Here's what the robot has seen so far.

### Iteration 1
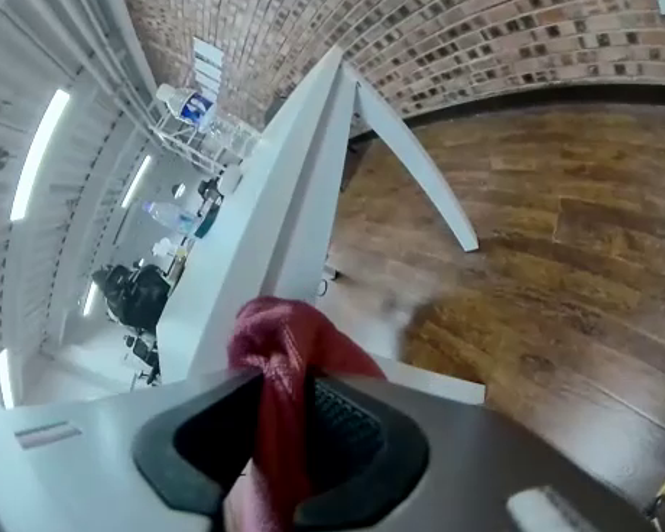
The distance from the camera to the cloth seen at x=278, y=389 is 9.3cm.

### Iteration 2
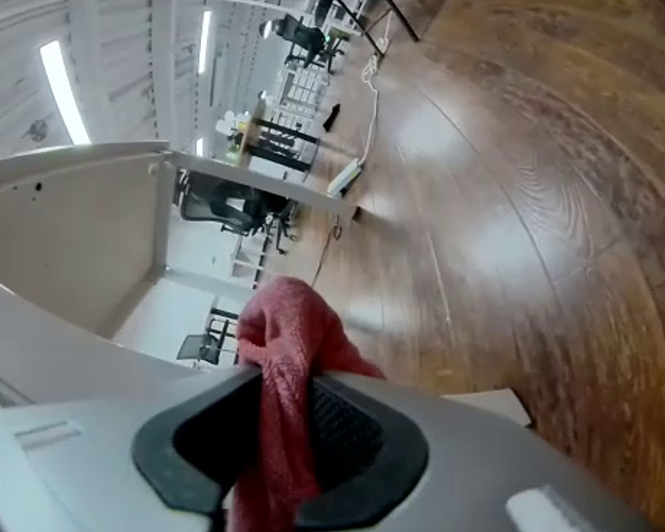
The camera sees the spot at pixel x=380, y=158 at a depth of 73.0cm.
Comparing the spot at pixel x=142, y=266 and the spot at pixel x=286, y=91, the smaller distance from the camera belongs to the spot at pixel x=142, y=266.

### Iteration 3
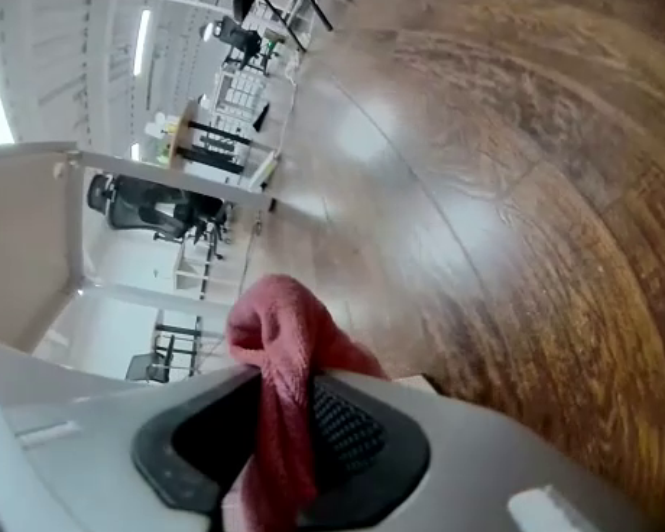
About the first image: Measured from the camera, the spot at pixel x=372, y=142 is 160.8cm away.
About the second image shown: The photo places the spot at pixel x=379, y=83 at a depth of 88.7cm.
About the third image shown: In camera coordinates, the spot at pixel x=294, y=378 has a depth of 9.3cm.
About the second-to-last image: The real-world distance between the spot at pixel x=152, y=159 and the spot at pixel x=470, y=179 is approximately 84.6cm.
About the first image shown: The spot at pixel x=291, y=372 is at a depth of 9.5cm.
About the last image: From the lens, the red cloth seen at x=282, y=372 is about 9.4cm away.
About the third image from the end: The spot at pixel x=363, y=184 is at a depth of 144.9cm.
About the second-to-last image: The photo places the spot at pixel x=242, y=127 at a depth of 176.7cm.
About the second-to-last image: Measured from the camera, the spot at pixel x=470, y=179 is 36.8cm away.
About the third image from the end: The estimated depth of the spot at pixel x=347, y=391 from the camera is 8.1cm.
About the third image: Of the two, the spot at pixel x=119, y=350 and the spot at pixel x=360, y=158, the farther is the spot at pixel x=119, y=350.
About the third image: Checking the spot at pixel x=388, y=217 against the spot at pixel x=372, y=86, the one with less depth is the spot at pixel x=388, y=217.
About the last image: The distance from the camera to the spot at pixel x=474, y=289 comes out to 17.5cm.
